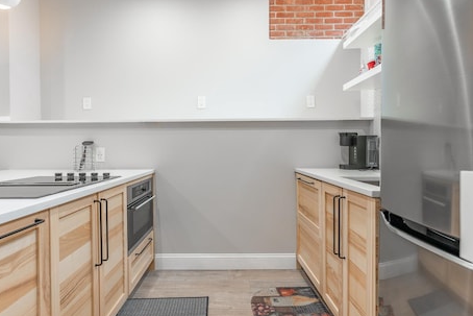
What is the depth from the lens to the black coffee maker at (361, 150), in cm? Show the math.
Opposite edges: (340, 150), (379, 150)
Real span across the line of sight ≈ 29.6 cm
Span in the image = 379 - 340 = 39 px
Focal length ≈ 310 px
Depth = focal length * real span / span in the image = 310 * 29.6 / 39 = 235.3 cm
